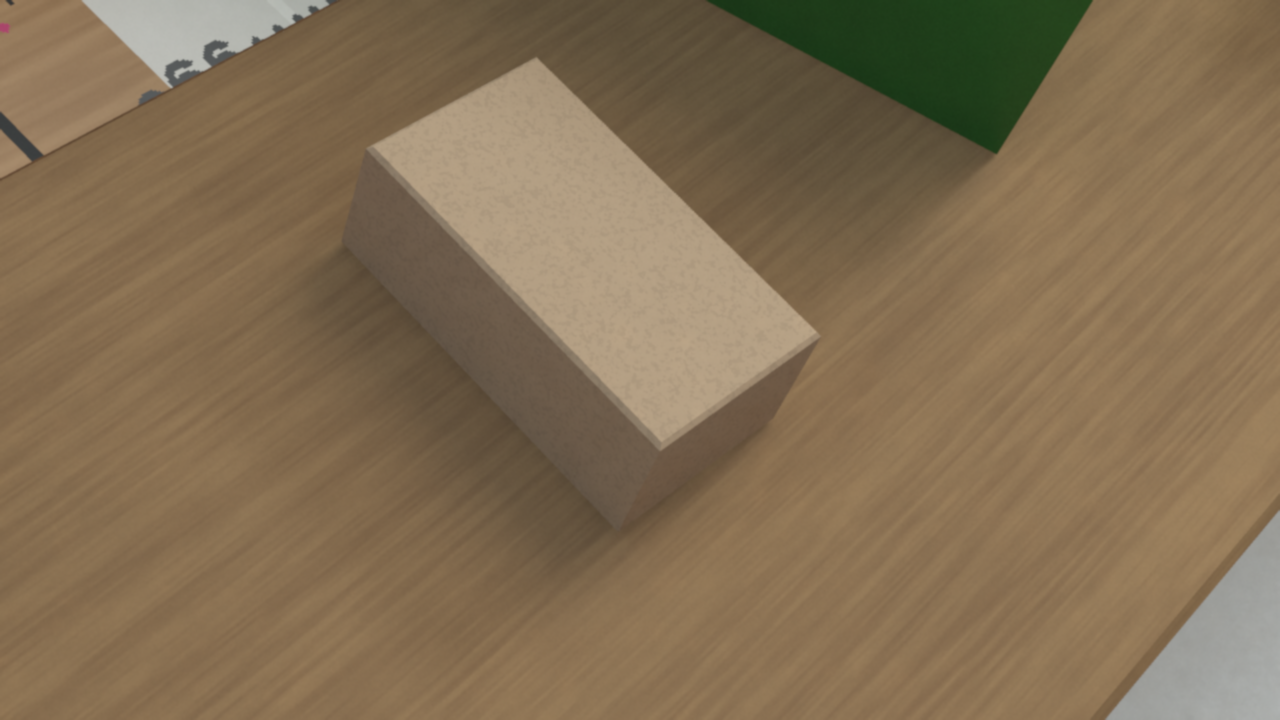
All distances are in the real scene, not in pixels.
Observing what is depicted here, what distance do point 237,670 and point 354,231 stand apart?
0.264 feet

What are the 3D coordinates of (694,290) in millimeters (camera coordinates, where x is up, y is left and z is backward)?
(11, -9, -346)

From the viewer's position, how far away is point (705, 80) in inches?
16.14

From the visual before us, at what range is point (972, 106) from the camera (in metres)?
0.413

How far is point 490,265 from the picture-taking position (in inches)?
13.28

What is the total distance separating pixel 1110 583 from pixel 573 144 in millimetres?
117

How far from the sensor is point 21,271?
344 millimetres

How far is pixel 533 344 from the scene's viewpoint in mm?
338

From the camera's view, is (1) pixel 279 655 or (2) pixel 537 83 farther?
(2) pixel 537 83

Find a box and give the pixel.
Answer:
(575, 288)

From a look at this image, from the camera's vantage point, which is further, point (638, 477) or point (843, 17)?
point (843, 17)

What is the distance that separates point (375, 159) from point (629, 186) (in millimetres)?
42

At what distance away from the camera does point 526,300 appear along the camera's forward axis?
1.100 feet

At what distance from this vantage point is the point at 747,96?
1.347ft

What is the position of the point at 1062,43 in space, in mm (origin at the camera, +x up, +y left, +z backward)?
(57, -77, -394)

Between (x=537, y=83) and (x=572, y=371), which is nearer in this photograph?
(x=572, y=371)

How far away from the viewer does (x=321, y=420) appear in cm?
34.4

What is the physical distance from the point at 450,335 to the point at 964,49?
0.117 meters
